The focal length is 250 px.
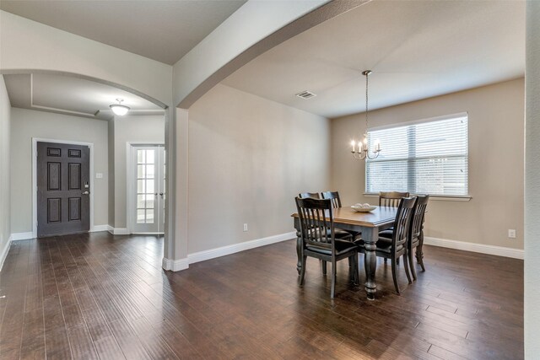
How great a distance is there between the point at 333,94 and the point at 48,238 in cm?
640

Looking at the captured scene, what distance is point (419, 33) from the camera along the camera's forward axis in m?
2.57

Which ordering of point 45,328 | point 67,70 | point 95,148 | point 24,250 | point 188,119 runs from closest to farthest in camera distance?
point 45,328
point 67,70
point 188,119
point 24,250
point 95,148

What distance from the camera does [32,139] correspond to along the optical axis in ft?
17.2

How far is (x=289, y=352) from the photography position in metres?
1.76

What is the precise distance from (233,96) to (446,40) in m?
2.93

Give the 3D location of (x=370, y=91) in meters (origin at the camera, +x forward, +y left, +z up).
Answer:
(4.23, -1.70, 1.50)

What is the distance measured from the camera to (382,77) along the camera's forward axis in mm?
3641

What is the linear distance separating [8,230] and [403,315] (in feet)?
21.2

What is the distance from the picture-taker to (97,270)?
337 cm

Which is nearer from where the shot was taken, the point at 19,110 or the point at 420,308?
the point at 420,308

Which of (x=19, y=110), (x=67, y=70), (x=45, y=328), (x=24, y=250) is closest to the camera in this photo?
(x=45, y=328)

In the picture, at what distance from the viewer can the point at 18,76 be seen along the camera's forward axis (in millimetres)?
3578

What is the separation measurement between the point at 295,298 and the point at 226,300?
27.6 inches

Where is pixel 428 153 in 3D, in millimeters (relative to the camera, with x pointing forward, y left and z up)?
(4723, -2984, 509)

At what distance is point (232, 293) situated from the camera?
8.78 ft

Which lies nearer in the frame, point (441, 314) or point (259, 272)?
point (441, 314)

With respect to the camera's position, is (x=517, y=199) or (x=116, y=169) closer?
(x=517, y=199)

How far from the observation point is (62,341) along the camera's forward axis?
1.89m

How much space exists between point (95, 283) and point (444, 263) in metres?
4.59

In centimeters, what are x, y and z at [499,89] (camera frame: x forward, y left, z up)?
(398, -364, 144)

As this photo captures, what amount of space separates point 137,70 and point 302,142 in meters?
3.35

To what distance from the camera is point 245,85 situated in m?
4.05
